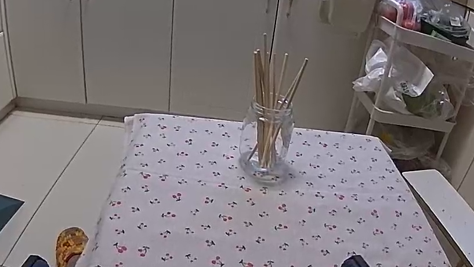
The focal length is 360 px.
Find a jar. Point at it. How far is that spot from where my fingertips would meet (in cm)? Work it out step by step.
Where the fingertips would meet: at (192, 251), depth ≈ 13.1 cm
Jar: at (264, 130), depth ≈ 56.6 cm
Forward = object depth − fingertip depth = 56.6 − 13.1 = 43.5 cm
Right of the fingertips ≈ 11.6 cm
Down from the fingertips ≈ -7.9 cm
Distance = √(forward² + right² + down²) = √(43.5² + 11.6² + (-7.9)²) = 45.7 cm
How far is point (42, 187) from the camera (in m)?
1.17
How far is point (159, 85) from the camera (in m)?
1.43
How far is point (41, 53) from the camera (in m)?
1.41
